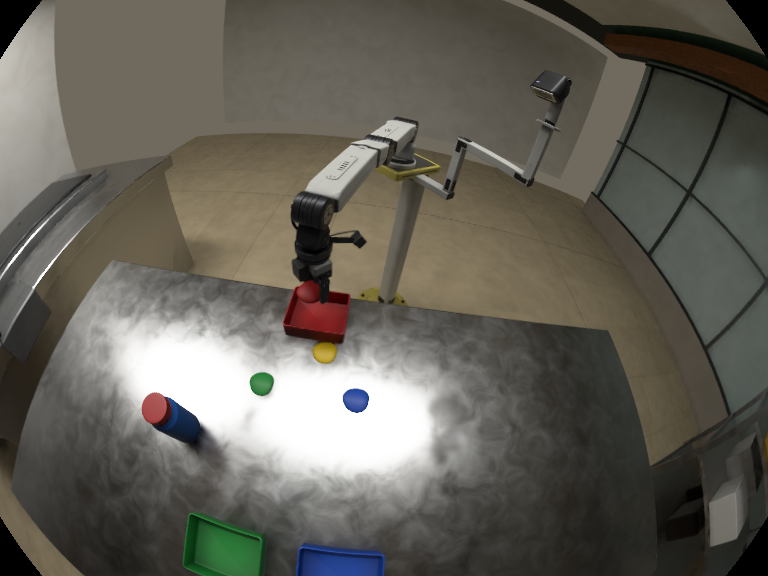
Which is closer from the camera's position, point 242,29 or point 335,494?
point 335,494

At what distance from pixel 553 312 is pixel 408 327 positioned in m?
1.968

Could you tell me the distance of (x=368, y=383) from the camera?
1.796 feet

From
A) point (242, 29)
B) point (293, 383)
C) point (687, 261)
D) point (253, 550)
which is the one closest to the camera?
point (253, 550)

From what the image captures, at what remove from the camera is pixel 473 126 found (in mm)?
4767

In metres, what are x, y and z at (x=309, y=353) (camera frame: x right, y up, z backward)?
(-0.166, -0.146, -0.572)

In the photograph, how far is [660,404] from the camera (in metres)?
1.428

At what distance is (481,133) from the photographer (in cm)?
485.8

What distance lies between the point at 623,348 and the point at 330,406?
2.826 meters

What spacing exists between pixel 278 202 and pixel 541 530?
292.3 cm

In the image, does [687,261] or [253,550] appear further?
[687,261]

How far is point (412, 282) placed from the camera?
199.6 cm

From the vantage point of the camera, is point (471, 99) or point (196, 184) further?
point (471, 99)

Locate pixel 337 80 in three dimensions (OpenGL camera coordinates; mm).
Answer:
(-927, 4139, -4208)

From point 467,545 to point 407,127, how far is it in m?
1.093

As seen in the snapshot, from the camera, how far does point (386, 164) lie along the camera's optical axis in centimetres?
64.5

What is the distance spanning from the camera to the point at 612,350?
70.5cm

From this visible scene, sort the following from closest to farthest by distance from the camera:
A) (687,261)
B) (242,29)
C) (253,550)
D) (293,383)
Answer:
1. (253,550)
2. (293,383)
3. (687,261)
4. (242,29)

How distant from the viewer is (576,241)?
10.126ft

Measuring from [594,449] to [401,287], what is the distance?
62.96 inches

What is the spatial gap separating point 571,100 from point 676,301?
185.20 inches

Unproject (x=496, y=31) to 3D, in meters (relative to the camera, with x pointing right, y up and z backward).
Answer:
(2.154, 4.912, -3.150)

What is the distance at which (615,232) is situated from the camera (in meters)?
3.166
